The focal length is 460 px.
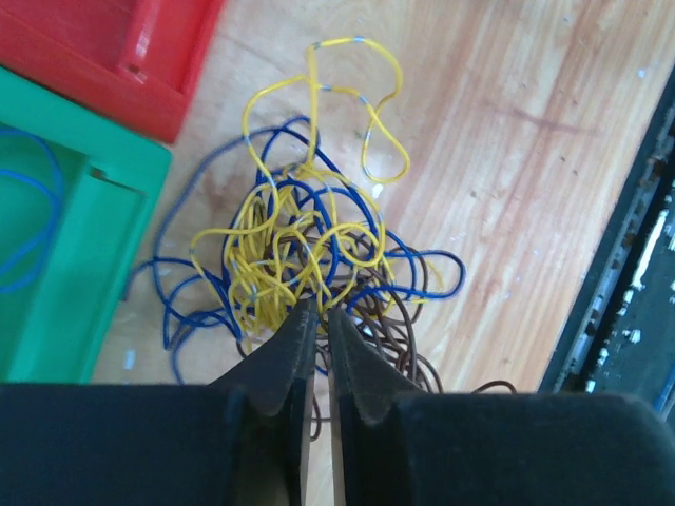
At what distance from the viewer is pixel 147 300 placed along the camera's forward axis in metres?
0.177

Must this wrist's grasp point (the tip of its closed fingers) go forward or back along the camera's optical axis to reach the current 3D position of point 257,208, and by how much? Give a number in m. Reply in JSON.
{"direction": "forward", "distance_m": 0.032}

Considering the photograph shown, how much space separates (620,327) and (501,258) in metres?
0.105

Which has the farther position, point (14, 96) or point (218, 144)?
point (218, 144)

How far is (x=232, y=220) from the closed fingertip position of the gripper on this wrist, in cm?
6.1

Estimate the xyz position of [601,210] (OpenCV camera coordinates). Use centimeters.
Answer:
(14.5, -2.3, 25.3)

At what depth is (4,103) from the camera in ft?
0.301

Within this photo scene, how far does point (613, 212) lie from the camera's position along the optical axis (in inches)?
10.28

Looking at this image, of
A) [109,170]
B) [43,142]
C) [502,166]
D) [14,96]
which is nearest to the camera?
[14,96]

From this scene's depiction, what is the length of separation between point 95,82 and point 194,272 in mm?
88

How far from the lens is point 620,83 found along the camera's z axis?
0.796ft

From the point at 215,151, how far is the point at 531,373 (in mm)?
205

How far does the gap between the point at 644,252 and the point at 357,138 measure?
0.647 feet

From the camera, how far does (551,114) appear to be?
0.230 meters

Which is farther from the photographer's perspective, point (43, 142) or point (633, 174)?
point (633, 174)

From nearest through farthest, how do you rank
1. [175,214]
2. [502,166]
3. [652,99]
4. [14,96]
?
[14,96]
[175,214]
[502,166]
[652,99]

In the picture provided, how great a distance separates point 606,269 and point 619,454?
0.273 meters

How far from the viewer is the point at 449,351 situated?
23.3cm

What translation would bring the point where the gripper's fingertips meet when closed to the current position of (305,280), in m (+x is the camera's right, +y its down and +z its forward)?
(-0.007, -0.009, 0.024)

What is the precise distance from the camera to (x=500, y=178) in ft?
0.742

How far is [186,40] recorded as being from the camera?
0.133 metres

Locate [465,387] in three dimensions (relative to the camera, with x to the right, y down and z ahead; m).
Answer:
(0.067, 0.071, 0.240)

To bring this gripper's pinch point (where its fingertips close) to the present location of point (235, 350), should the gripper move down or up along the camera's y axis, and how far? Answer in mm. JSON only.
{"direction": "down", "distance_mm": 22}

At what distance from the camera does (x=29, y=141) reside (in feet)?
0.499

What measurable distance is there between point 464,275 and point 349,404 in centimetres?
17.0

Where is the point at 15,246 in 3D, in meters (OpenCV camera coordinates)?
(-0.114, -0.002, 0.156)

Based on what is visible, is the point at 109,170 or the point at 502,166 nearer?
the point at 109,170
